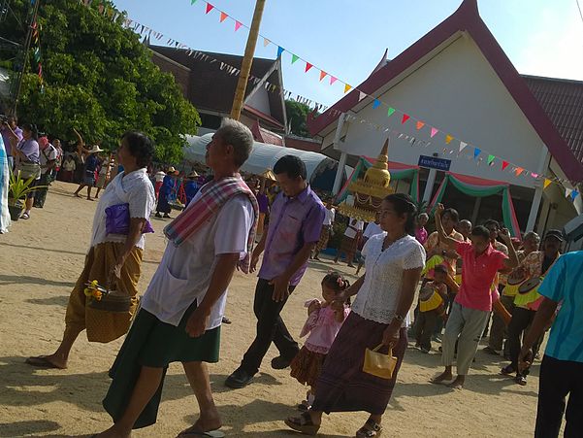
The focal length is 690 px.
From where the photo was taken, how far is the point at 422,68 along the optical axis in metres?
22.5

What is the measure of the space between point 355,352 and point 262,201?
29.0 ft

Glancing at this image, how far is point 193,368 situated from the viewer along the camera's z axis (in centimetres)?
394

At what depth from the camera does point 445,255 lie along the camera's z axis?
8.13m

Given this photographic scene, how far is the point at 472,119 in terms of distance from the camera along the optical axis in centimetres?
2184

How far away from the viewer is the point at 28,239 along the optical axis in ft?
33.5

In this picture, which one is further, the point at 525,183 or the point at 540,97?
the point at 540,97

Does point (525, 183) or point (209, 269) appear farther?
point (525, 183)

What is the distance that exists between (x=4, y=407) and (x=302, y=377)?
2.21 meters

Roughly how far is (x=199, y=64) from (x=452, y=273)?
3109 cm

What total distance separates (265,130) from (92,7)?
41.9 ft

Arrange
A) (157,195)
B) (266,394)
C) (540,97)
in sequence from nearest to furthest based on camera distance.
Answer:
(266,394) < (157,195) < (540,97)

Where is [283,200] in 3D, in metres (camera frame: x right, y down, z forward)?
(-0.06, -0.15, 5.64)

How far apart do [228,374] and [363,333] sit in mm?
1602

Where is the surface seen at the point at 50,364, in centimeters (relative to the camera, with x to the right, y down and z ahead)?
(-170, 103, 483)

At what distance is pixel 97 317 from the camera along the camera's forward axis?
4.46m

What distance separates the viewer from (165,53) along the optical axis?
4064cm

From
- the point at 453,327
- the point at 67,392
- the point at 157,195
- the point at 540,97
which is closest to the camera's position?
the point at 67,392

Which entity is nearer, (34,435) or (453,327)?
(34,435)

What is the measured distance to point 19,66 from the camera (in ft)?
63.6

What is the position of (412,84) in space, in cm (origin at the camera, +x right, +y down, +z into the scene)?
(393, -435, 2263)

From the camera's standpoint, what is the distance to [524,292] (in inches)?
339

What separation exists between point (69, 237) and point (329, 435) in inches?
305
